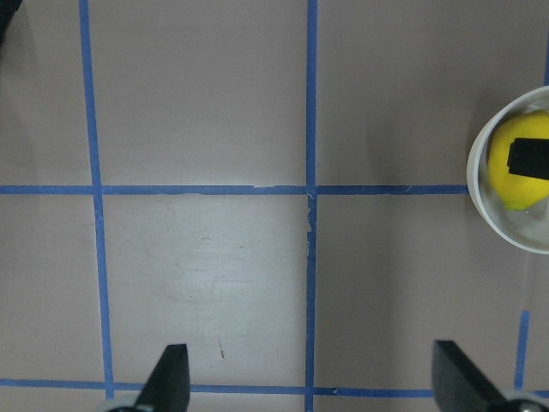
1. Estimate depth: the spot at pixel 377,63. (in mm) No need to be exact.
413 millimetres
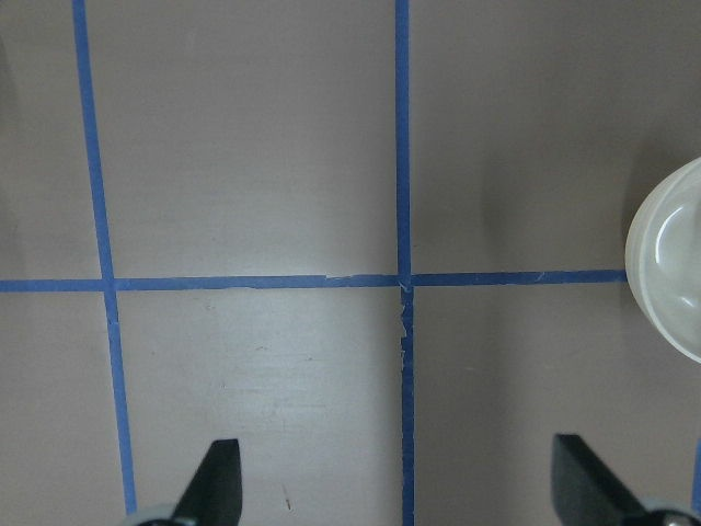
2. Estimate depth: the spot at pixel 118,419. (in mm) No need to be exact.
429 millimetres
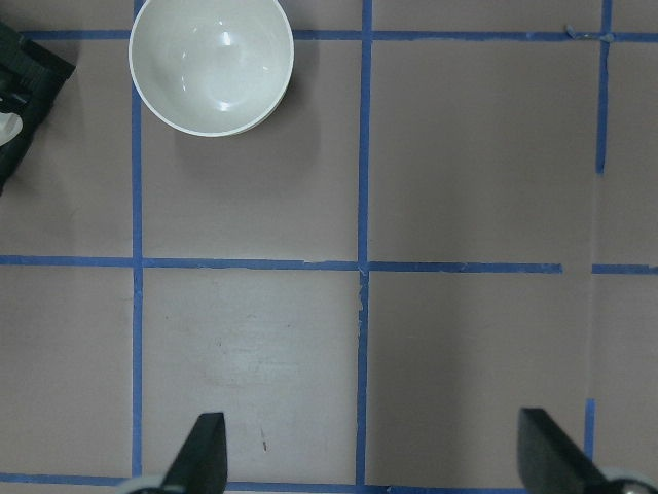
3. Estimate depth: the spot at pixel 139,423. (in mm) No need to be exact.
512 millimetres
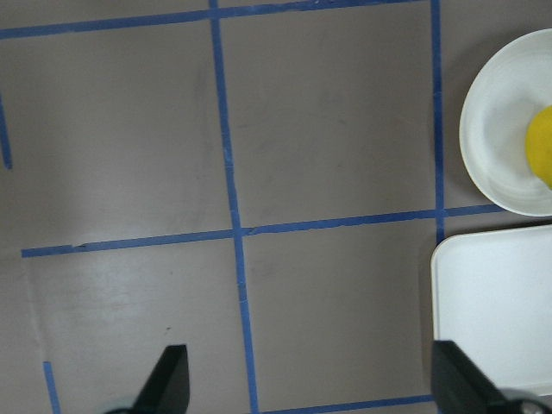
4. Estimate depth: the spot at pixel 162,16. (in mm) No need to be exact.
423 millimetres
